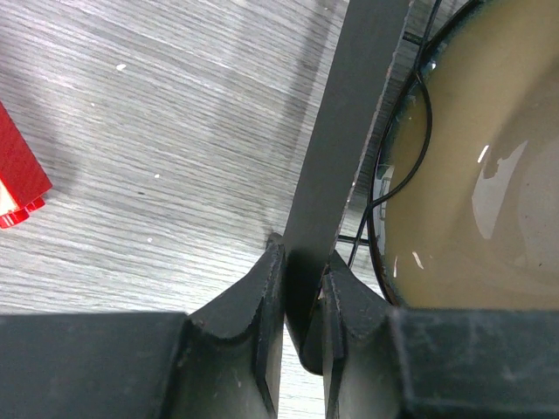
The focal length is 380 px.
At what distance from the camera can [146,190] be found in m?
0.170

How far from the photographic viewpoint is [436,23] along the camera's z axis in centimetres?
17.6

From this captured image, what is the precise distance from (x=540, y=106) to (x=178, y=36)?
0.183 meters

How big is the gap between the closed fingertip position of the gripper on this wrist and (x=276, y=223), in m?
0.041

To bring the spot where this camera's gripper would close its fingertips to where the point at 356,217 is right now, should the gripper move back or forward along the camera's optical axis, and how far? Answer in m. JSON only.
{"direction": "forward", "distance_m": 0.051}

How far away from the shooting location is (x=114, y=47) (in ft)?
0.497

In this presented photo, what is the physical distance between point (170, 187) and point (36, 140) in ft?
0.176

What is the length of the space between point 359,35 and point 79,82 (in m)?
0.109

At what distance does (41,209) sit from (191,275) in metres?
0.069

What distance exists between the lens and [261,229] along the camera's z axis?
186 millimetres

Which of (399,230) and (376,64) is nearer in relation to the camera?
(376,64)

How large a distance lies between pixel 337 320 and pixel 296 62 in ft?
0.409

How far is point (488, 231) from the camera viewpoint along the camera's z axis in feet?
0.694

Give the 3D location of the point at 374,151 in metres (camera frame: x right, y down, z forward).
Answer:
(0.049, -0.030, 0.191)

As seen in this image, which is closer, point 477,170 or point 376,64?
point 376,64

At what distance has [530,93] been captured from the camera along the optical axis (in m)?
0.187

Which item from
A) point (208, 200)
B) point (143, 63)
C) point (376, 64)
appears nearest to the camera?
point (376, 64)

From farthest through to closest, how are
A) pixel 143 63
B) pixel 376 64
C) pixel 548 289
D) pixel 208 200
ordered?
pixel 548 289, pixel 208 200, pixel 143 63, pixel 376 64

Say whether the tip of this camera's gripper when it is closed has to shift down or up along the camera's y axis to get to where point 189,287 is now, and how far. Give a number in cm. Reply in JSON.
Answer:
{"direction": "down", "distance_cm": 2.0}

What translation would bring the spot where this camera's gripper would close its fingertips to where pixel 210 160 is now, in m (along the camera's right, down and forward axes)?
(-0.039, -0.041, 0.023)

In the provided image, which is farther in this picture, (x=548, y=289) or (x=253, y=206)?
(x=548, y=289)

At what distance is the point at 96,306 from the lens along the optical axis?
182 mm

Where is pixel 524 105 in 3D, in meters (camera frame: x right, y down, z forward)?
(0.130, -0.055, 0.189)

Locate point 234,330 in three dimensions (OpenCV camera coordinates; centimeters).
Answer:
(-0.8, 2.3, 7.1)

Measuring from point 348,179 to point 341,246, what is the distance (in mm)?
84

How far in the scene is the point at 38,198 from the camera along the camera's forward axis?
0.503 feet

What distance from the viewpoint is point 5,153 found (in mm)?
138
